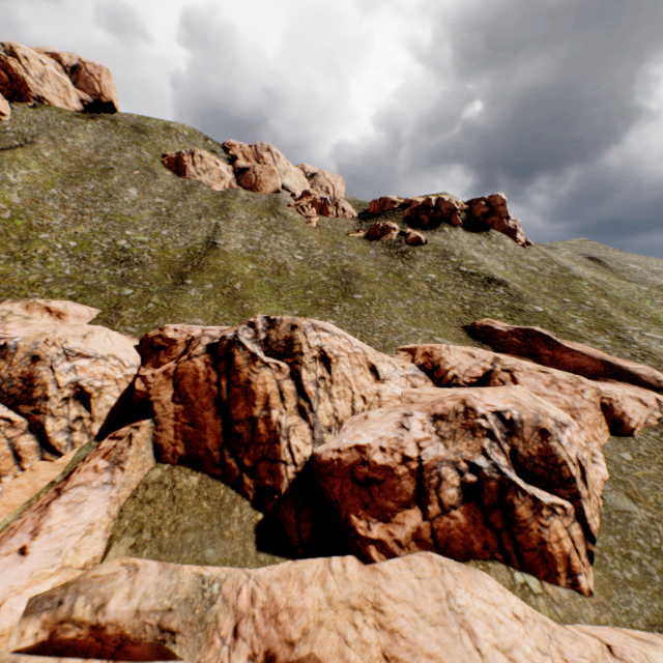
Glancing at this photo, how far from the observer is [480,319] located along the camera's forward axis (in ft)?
134

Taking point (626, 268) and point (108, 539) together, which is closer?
point (108, 539)

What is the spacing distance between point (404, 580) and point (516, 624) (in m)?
4.48

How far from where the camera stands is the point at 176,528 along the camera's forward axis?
1709 cm

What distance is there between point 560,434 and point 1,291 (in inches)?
2003

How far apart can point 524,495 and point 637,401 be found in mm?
19097

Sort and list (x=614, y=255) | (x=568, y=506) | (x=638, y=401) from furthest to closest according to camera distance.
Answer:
(x=614, y=255), (x=638, y=401), (x=568, y=506)

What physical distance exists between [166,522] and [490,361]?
26.5 m

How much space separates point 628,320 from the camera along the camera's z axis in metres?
41.1

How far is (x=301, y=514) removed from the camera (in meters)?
18.1

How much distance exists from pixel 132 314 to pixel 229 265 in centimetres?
1415

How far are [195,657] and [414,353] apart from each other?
80.2 feet

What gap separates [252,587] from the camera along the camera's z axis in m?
14.8

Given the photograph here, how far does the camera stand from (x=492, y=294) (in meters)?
45.7

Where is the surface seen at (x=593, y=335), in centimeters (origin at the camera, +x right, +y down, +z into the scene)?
(2998, 42, 3800)

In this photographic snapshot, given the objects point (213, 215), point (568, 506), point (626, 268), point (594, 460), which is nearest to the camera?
point (568, 506)

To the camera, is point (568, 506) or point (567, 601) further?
point (568, 506)

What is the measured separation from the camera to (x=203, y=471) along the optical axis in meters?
20.0

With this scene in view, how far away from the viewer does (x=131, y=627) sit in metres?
12.4

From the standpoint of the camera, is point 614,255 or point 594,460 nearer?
point 594,460

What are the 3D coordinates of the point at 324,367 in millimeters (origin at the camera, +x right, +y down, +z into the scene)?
(-481, 2552, 23672)

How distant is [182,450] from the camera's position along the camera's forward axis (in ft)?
67.9

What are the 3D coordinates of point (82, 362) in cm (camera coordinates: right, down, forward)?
(-1642, 201, 2184)
